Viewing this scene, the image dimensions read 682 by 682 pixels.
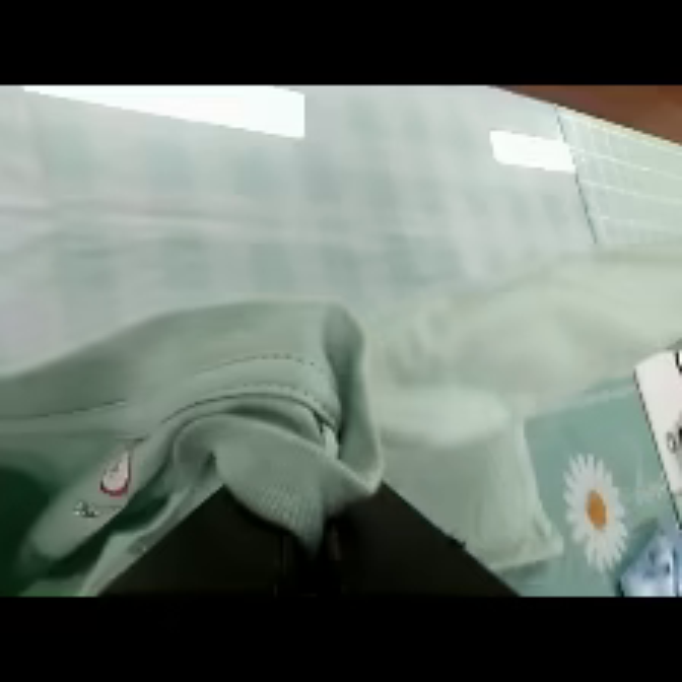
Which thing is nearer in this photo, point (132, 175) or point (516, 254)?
point (132, 175)

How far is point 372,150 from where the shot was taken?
0.69 meters

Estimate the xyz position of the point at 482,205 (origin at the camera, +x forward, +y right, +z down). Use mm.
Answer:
(783, 176, -158)

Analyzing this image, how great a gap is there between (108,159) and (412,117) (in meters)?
0.36

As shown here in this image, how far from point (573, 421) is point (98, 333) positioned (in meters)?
0.52

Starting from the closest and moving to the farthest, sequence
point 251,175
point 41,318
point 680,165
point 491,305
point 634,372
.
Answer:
point 41,318
point 251,175
point 491,305
point 634,372
point 680,165

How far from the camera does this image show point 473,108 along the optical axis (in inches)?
32.58

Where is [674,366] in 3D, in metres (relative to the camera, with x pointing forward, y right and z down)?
(0.967, 0.472, 0.019)

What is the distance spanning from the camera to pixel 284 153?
2.024 ft

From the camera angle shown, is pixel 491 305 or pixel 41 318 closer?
pixel 41 318

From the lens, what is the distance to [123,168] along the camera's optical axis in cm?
51.2

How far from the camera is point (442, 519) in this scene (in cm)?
61.0

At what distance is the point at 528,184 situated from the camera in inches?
33.74

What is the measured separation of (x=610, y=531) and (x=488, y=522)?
20.1cm

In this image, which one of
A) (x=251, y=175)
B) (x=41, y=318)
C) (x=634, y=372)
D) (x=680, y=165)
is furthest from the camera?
(x=680, y=165)

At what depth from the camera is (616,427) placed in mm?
829

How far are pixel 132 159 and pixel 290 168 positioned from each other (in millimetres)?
147

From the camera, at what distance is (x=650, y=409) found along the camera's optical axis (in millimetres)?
892

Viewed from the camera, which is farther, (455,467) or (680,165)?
(680,165)

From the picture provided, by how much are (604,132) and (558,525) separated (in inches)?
23.74

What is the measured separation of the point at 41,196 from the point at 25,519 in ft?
0.67

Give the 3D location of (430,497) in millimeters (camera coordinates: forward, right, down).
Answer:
(608, 94, 121)

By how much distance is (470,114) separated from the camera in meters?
0.82
